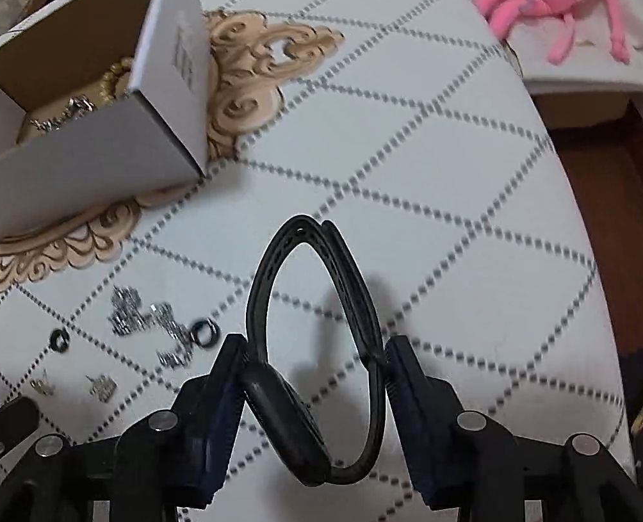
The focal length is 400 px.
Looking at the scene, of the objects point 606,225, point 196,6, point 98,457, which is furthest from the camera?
point 606,225

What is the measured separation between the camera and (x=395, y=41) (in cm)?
20.1

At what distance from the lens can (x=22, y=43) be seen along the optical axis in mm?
179

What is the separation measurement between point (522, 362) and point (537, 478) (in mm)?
87

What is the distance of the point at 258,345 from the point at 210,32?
8.59 inches

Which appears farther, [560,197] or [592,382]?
[560,197]

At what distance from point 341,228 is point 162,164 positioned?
0.088 meters

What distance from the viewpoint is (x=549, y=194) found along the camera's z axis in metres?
0.162

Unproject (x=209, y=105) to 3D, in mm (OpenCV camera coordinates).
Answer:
(-63, -87, 205)

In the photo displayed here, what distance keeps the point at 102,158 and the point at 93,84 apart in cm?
12.7

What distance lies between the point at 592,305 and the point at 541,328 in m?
0.028

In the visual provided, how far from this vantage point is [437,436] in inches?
2.95

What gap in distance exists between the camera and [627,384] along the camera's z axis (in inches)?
19.18

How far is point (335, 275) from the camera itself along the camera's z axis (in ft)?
0.415

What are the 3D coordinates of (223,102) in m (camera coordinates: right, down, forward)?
(-0.055, -0.089, 0.204)

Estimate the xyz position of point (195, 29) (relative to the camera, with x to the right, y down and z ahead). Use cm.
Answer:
(-7.2, -13.2, 19.1)

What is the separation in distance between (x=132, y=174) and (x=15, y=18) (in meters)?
0.605

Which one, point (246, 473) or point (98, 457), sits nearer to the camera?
point (98, 457)

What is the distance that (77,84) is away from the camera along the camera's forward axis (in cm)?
22.9

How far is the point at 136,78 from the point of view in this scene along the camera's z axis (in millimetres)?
125

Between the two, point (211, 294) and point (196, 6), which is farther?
point (196, 6)

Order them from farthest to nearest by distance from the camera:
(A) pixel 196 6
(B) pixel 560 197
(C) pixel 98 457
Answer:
(A) pixel 196 6
(B) pixel 560 197
(C) pixel 98 457

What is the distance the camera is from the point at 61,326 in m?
0.178
